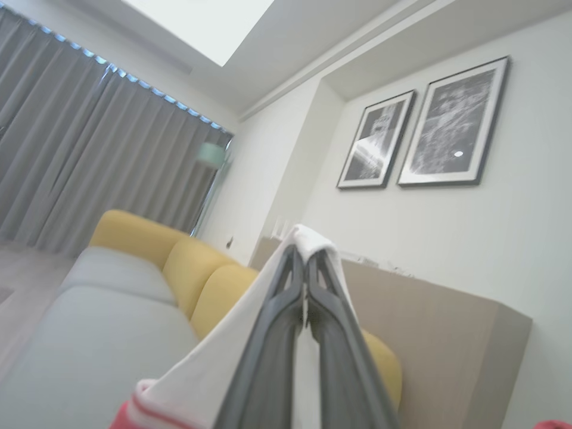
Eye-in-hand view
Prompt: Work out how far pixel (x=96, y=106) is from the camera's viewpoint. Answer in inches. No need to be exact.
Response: Looking through the camera, pixel (x=96, y=106) is about 127 in away.

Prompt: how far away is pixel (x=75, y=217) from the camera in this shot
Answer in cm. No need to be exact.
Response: Pixel (x=75, y=217) appears at a camera distance of 314 cm.

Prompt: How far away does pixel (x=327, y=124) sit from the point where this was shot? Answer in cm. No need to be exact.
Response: The depth of pixel (x=327, y=124) is 229 cm.

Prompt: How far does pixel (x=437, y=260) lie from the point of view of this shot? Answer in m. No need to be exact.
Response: Pixel (x=437, y=260) lies at roughly 1.16 m from the camera.

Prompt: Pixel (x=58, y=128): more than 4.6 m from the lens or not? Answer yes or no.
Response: no

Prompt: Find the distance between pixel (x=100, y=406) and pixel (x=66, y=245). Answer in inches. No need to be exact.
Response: A straight line from pixel (x=100, y=406) to pixel (x=66, y=245) would be 124 in long.

